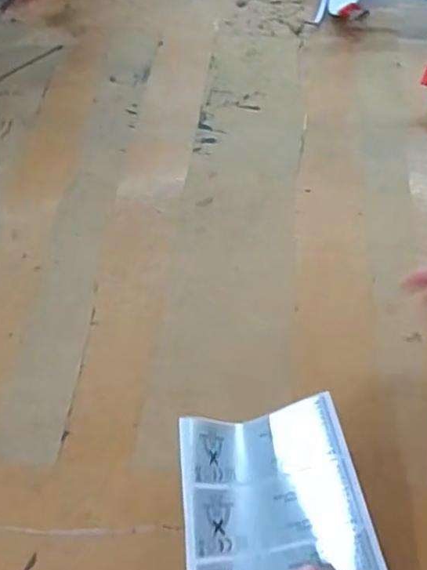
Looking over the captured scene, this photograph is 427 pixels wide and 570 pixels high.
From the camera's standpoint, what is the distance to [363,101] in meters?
0.57

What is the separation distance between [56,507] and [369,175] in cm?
36.2

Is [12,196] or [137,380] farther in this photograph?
[12,196]

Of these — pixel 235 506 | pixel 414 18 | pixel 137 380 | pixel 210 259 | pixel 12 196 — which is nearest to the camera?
pixel 235 506

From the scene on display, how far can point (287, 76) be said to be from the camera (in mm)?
608

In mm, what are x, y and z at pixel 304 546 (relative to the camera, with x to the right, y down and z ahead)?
(58, 165, 386)

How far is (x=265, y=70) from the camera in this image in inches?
24.17

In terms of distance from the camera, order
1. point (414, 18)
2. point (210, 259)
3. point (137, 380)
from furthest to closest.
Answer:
1. point (414, 18)
2. point (210, 259)
3. point (137, 380)

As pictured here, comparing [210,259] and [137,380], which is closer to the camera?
[137,380]

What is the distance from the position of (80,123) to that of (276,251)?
243 millimetres

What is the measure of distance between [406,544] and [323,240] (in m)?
0.24

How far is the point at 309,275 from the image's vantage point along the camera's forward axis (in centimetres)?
49.1

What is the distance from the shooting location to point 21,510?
42.2 cm

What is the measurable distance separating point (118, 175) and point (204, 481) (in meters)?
0.29

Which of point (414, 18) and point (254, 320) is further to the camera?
point (414, 18)

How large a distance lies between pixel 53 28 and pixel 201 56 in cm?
17.7

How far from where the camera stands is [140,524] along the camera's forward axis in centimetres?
40.9

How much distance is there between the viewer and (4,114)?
2.029 ft

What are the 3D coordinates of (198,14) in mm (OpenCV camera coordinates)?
(-16, -300, 670)

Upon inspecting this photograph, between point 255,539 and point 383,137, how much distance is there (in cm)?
35.9

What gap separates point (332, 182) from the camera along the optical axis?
530 millimetres

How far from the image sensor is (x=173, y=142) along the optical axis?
577mm

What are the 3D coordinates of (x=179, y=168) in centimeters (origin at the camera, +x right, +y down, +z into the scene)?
(-3.1, -10.6, 55.7)
